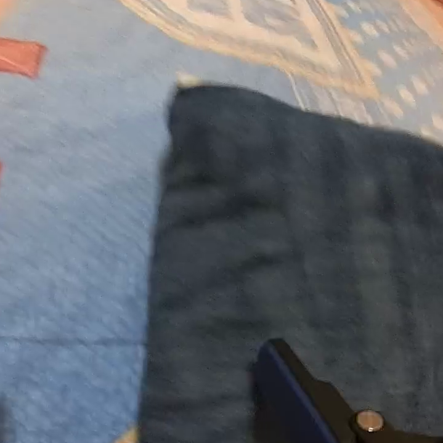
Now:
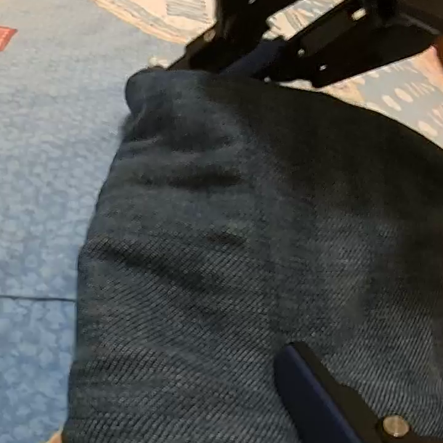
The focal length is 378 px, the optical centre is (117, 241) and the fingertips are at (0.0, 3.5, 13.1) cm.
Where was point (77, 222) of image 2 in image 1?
[127, 272]
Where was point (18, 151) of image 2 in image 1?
[69, 199]
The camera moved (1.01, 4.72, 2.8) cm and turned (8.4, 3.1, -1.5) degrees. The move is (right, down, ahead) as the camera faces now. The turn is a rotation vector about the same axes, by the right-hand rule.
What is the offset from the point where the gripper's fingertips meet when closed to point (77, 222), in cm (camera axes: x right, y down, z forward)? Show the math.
Match in image 1: (127, 272)
Lens distortion: small
Without the rotation = (127, 272) rotated by (-8.4, -3.1, 1.5) degrees = (105, 329)
Shift in y = 329 - 222 = 107 px
Pixels from centre = 329 - 241 = 88 px
Depth = (focal length × move down - pixels from centre × move ahead) / shift = (378 × 4.72 - 88 × 2.8) / 107 = (1784.16 - 246.4) / 107 = 1537.76 / 107 = 14.4 cm
Right of the camera = (x - centre x) × depth / focal length = (77 - 117) × 14.4 / 378 = -1.5 cm
Down from the camera = (y - centre y) × depth / focal length = (222 - 241) × 14.4 / 378 = -0.7 cm
From the fingertips = (right, down, depth) - fingertips = (-1.5, -0.7, 14.4) - (0.0, 3.5, 13.1) = (-1.5, -4.2, 1.3) cm
Between the fingers? no
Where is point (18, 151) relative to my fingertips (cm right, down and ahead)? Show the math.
Match in image 1: (69, 199)
Lens distortion: small
Without the rotation = (69, 199) rotated by (-8.4, -3.1, 1.5) degrees = (49, 253)
Shift in y = 253 - 151 = 102 px
Pixels from centre = 253 - 241 = 12 px
Depth = (focal length × move down - pixels from centre × move ahead) / shift = (378 × 4.72 - 12 × 2.8) / 102 = (1784.16 - 33.6) / 102 = 1750.56 / 102 = 17.2 cm
Right of the camera ≈ -4.7 cm
Down from the camera ≈ -4.3 cm
From the fingertips = (right, down, depth) - fingertips = (-4.7, -4.3, 17.2) - (0.0, 3.5, 13.1) = (-4.7, -7.8, 4.1) cm
Between the fingers? no
